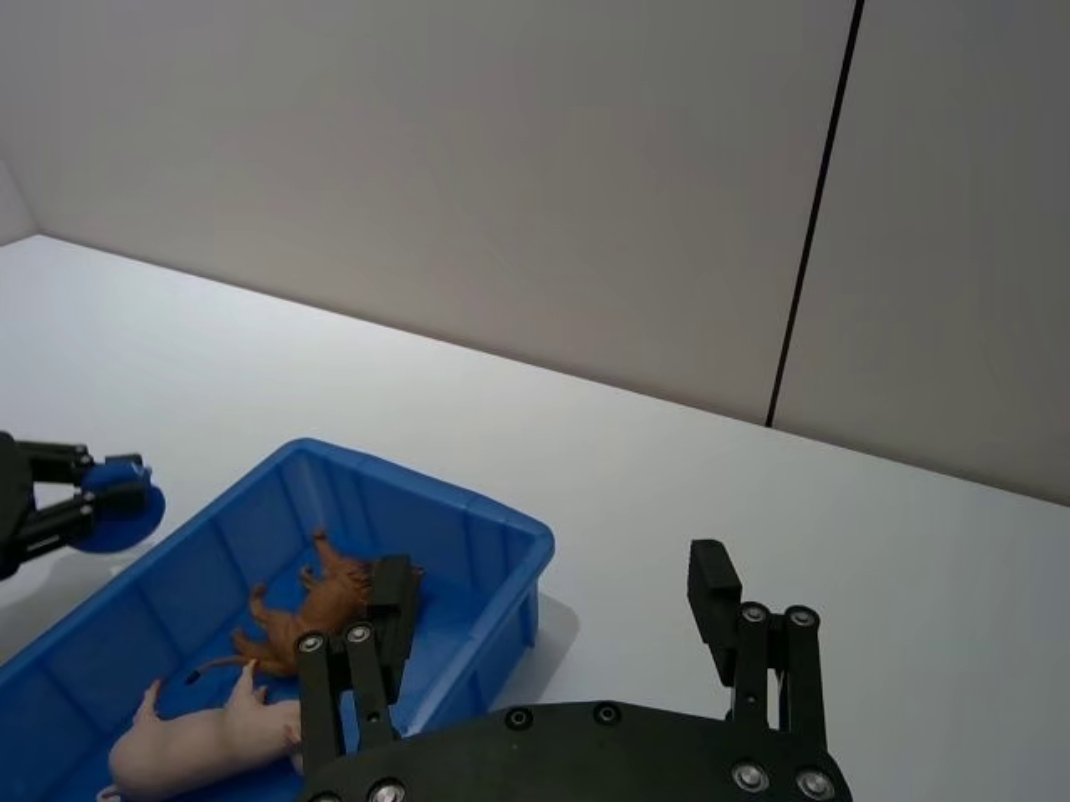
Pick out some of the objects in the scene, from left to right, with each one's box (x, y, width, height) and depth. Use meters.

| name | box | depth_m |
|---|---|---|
| blue plastic bin | [0, 439, 553, 363] | 0.293 |
| pink pig figurine | [97, 660, 204, 142] | 0.281 |
| brown lion figurine | [186, 528, 187, 155] | 0.346 |

